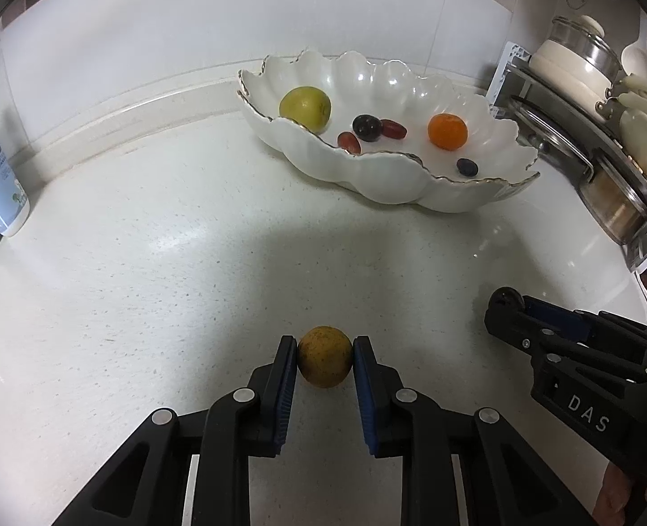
the surface at (318, 337) camera distance (cm) ... 11.5
the surface at (547, 201) observed depth (cm) ... 26.5
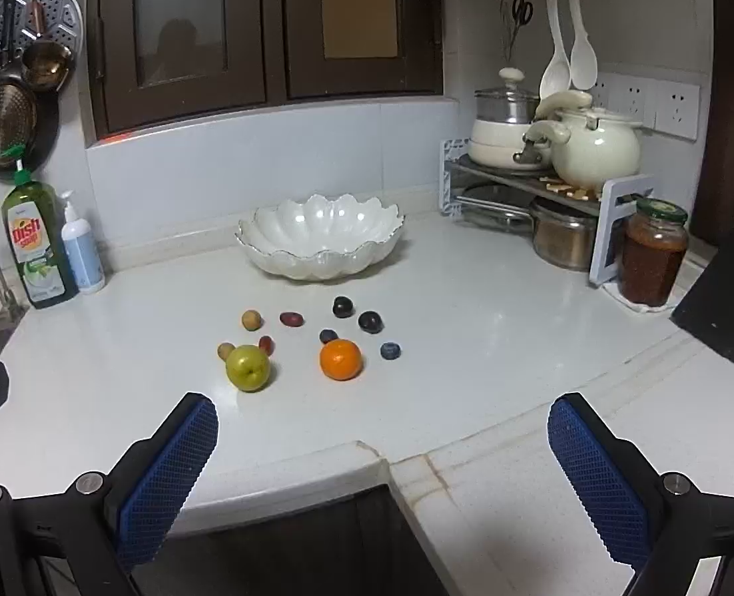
the surface at (547, 108) camera distance (cm) ... 58.3
the surface at (493, 383) observed depth (cm) ... 41.2
